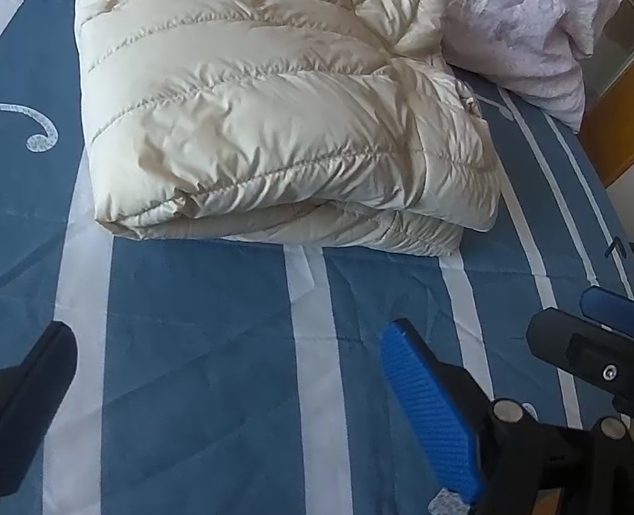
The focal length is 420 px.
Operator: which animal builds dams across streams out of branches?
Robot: a beaver
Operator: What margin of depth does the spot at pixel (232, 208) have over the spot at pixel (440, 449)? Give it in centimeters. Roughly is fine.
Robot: 10 centimeters
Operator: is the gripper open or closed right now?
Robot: the gripper is open, with its fingers spread apart.
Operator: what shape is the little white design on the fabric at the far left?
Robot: it's a curl, like a hook or swirl.
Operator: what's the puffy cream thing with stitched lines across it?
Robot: it looks like a folded quilted puffer jacket.
